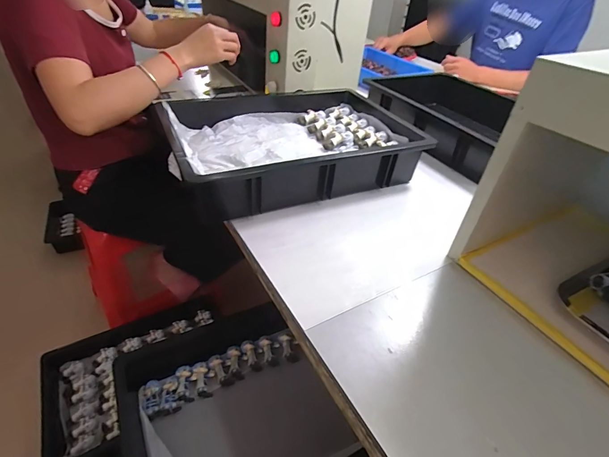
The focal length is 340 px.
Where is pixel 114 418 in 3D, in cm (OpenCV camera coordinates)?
(-45.0, 44.9, 80.7)

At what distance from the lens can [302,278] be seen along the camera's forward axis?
1.504ft

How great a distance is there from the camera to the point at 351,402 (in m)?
0.335

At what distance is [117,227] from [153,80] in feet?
1.651

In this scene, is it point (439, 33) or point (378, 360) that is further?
point (439, 33)

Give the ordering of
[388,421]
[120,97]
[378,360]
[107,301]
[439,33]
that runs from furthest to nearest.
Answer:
[439,33] → [107,301] → [120,97] → [378,360] → [388,421]

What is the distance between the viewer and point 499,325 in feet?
1.387

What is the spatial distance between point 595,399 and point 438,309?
17.1cm

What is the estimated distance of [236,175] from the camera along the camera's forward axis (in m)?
0.477

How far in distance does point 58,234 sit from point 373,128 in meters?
1.455

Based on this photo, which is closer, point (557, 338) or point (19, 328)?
point (557, 338)

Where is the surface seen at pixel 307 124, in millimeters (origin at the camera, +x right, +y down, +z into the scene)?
(8, -233, 768)

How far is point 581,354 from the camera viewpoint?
1.265 ft

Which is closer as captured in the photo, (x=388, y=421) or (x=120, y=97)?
(x=388, y=421)

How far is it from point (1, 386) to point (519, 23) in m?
2.481

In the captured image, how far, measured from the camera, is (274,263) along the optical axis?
18.63 inches

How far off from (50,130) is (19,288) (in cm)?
102.3

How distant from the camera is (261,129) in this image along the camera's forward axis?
28.65 inches

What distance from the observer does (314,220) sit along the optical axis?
0.564m

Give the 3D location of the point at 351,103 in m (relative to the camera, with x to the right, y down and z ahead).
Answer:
(0.111, -0.292, 0.799)

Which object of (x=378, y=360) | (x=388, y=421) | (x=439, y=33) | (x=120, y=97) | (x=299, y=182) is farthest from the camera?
(x=439, y=33)

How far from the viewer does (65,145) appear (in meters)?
0.882

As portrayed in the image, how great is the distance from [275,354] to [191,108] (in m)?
0.509
